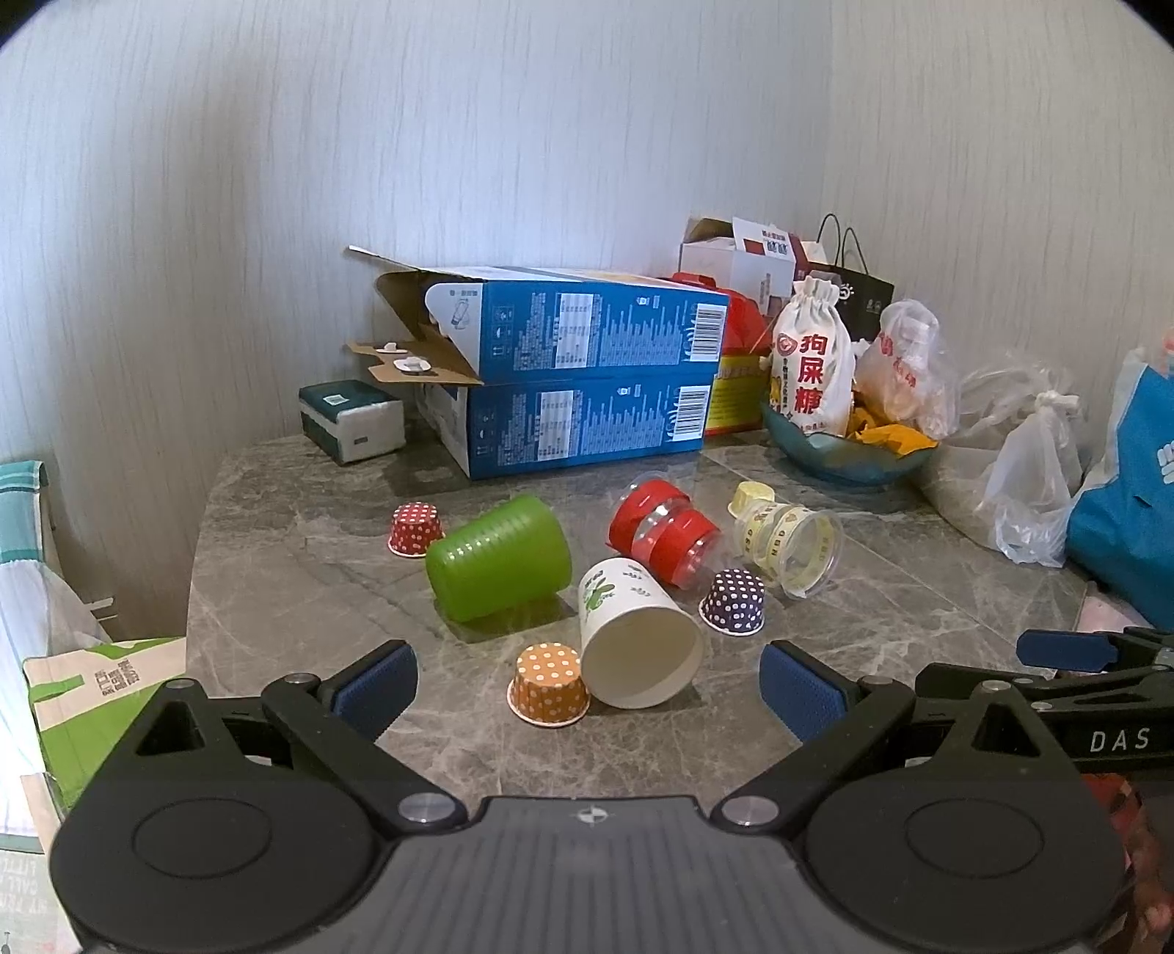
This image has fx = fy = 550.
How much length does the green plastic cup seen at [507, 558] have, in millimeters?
roughly 92 mm

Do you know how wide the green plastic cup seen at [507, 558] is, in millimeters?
roughly 63 mm

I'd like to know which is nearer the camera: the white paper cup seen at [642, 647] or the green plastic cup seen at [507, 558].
the white paper cup

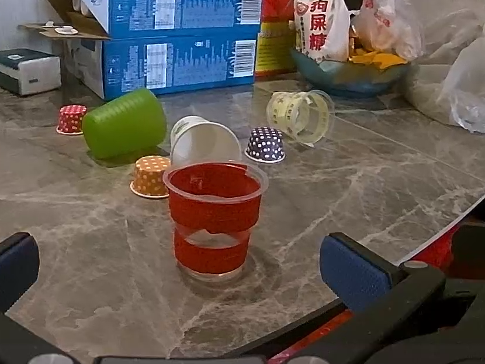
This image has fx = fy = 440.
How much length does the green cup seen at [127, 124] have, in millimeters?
roughly 96 mm

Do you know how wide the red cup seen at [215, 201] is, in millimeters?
roughly 60 mm

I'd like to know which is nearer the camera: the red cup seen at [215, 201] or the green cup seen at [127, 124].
the red cup

